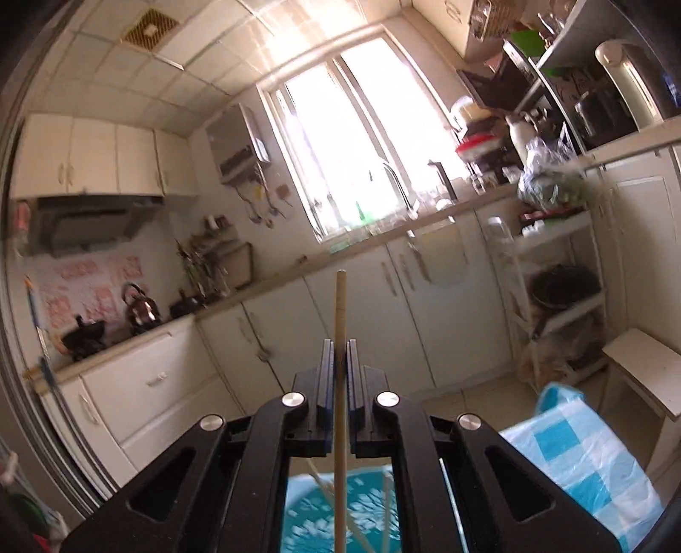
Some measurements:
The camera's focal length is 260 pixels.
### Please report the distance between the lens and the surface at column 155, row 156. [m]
Roughly 1.43 m.

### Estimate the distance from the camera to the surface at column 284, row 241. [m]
Somewhere near 1.76 m.

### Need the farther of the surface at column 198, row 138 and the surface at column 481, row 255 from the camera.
It would be the surface at column 198, row 138.

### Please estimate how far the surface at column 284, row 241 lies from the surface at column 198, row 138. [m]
Close to 1.32 m.

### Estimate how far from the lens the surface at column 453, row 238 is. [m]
The camera is 0.87 m from the surface at column 453, row 238.

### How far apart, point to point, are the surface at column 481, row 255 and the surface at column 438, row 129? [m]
Around 1.03 m, point to point.

